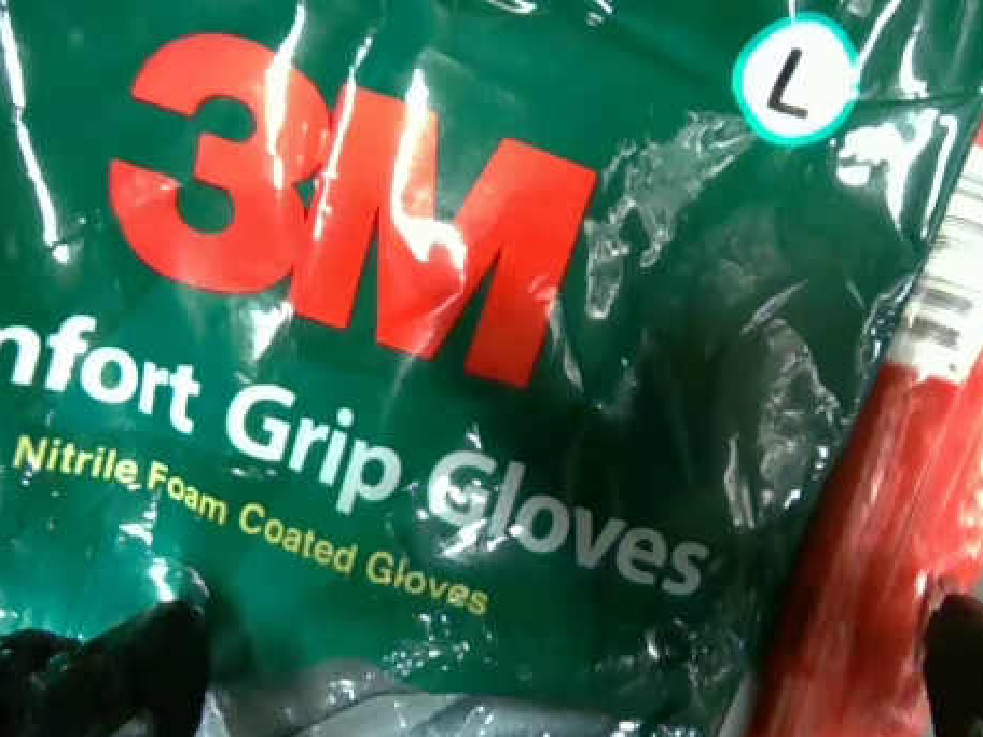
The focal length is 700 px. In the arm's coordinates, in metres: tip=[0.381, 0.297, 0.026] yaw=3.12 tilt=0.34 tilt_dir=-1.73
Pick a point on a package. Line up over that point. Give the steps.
Package: pixel (915, 503)
Going straight down, the gripper lands at: (562, 637)
Error right in the image ≈ 0.048 m
Error up in the image ≈ 0.019 m
Image right, in the arm's axes = (cos(yaw), sin(yaw)) = (cos(3.12), sin(3.12)) = (-1.000, 0.022)
Image up, in the arm's axes = (-sin(yaw), cos(yaw)) = (-0.022, -1.000)
Move = error right × image right + error up × image up = 0.048 × (-1.000, 0.022) + 0.019 × (-0.022, -1.000) = (-0.048, -0.018) m
New position = tip + move = (0.381, 0.297) + (-0.048, -0.018) = (0.333, 0.279) m
Distance to move = √((-0.048)² + (-0.018)²) = 0.051 m
Lined up to begin with (within 0.02 m)? 0.051 ≥ 0.02, so no
